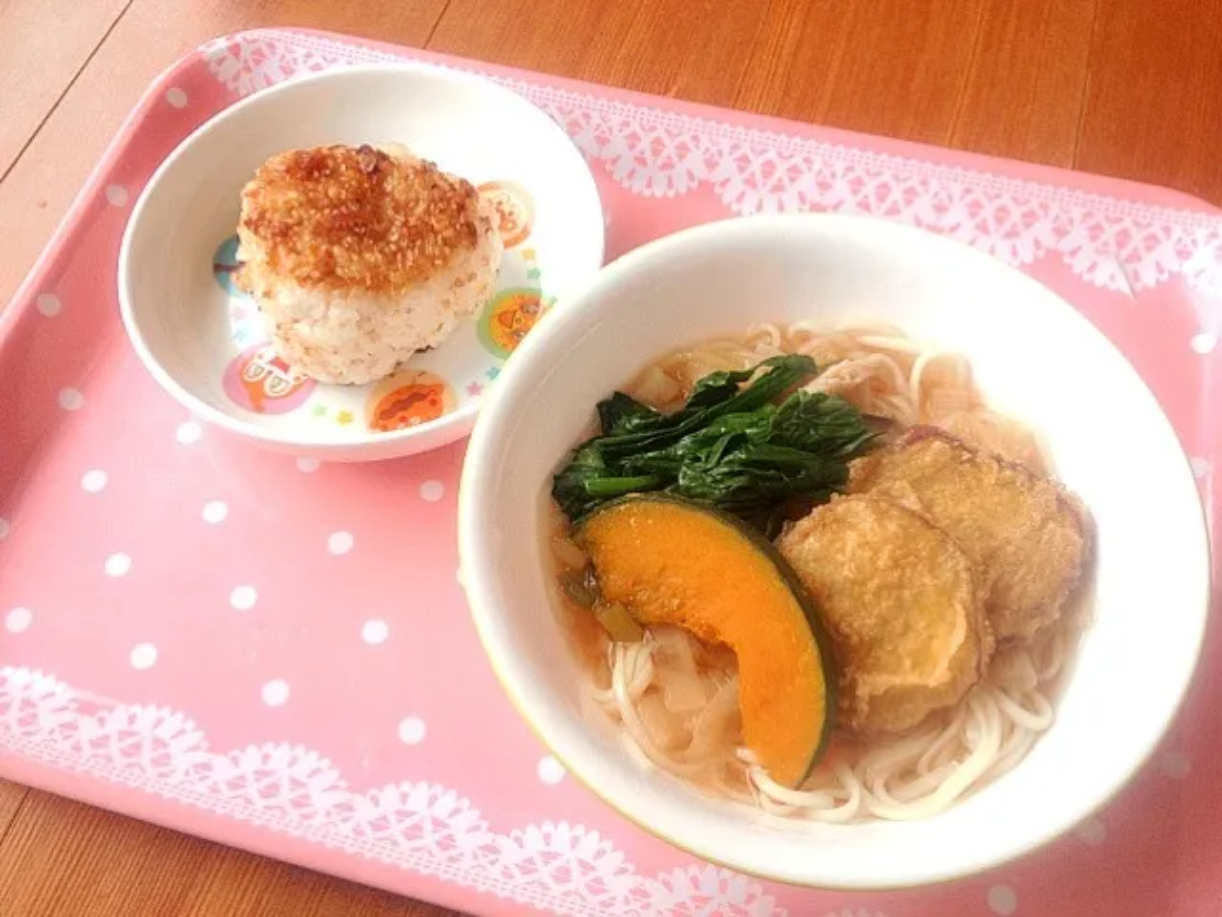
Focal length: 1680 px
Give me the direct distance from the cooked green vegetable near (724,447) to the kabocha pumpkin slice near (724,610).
0.043m
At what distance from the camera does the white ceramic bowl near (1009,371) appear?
0.391m
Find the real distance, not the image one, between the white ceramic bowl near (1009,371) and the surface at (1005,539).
0.050m
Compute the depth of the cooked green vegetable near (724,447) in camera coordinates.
0.376m
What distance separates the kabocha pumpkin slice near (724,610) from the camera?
0.351m
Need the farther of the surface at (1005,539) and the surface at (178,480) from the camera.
The surface at (178,480)
